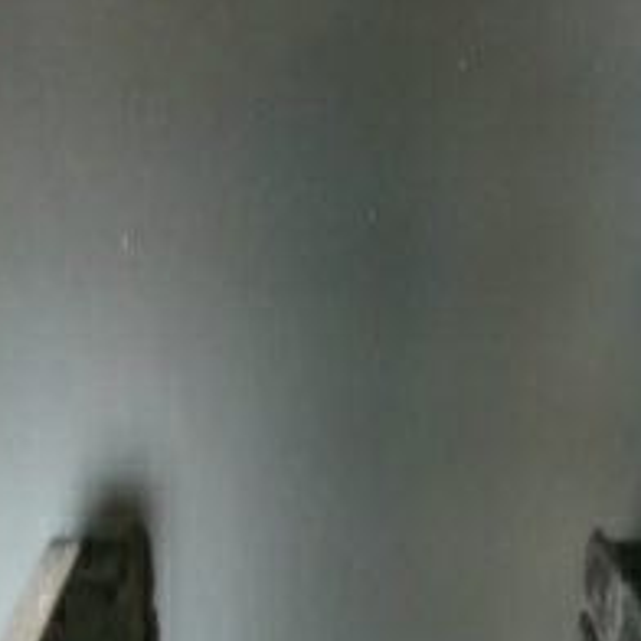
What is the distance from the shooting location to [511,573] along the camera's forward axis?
0.509 feet

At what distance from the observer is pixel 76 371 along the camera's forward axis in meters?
0.149

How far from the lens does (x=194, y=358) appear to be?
147 millimetres

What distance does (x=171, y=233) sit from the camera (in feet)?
0.463

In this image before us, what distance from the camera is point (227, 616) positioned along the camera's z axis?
0.162m

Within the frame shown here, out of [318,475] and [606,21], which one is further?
[318,475]

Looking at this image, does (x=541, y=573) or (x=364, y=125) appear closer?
(x=364, y=125)

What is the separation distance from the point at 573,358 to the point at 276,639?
100 millimetres

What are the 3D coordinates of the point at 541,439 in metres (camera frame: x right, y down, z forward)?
(0.063, 0.019, 0.147)

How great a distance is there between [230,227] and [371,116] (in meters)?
0.041

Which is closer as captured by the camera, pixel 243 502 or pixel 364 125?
pixel 364 125

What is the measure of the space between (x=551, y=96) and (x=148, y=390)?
11.8cm

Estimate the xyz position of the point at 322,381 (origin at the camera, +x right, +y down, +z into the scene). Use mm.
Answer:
(0, 10, 147)

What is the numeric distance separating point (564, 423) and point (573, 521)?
18 millimetres

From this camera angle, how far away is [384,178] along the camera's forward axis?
136mm

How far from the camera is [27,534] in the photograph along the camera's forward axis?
15.9cm

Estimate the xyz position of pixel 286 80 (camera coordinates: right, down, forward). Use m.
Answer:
(-0.009, -0.035, 0.133)

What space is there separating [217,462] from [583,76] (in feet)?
0.379

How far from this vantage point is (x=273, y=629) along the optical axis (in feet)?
0.531

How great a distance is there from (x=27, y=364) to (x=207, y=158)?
0.206ft

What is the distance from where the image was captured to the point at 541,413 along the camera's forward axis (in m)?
0.146
